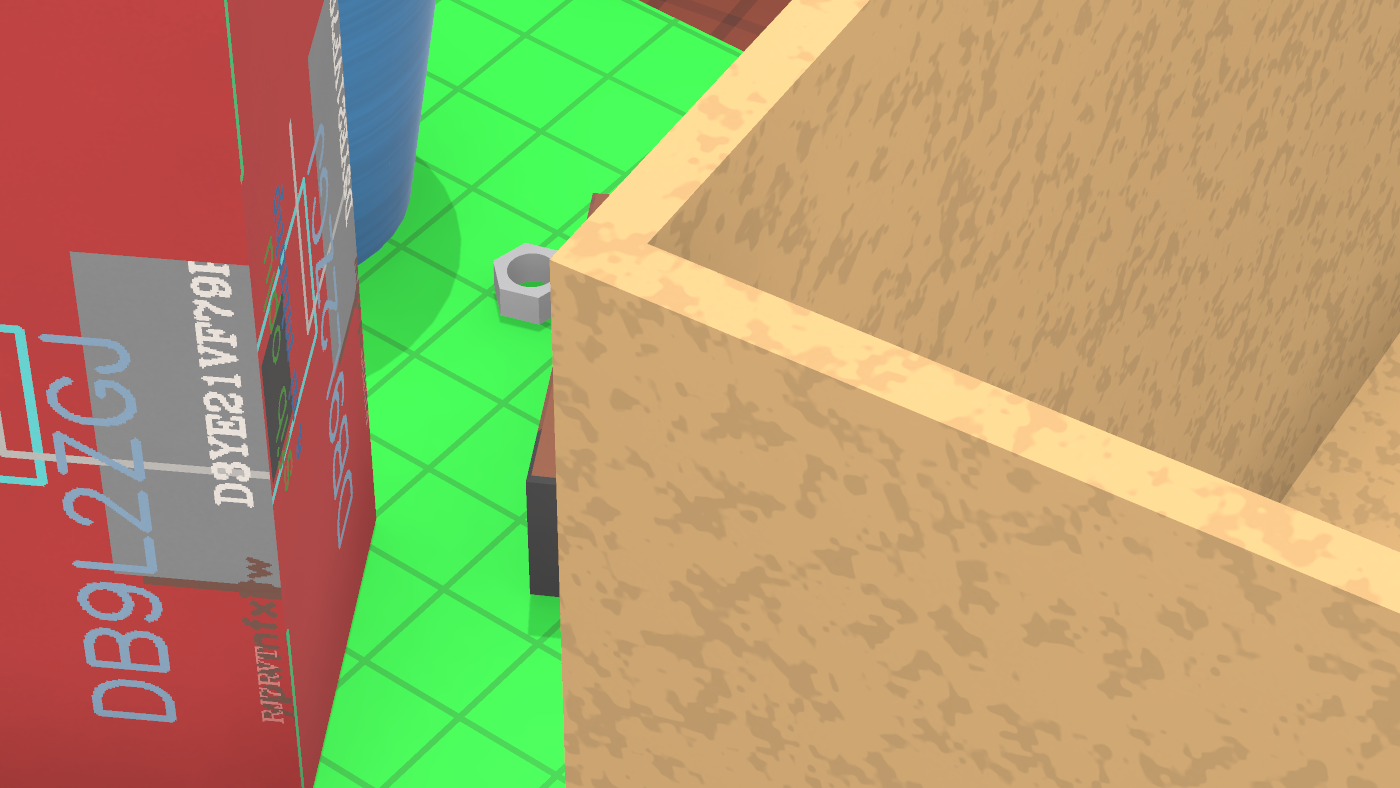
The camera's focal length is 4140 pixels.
range to the nut located at <519, 272>: 74.5 cm
the surface at <859, 165> depth value: 47.4 cm
depth to the surface at <854, 340>: 41.9 cm
far object the surface at <570, 647> vs the surface at <347, 573>: The surface at <347, 573>
range to the surface at <520, 54>: 79.4 cm
closer one (the surface at <359, 227>, the surface at <204, 549>): The surface at <204, 549>
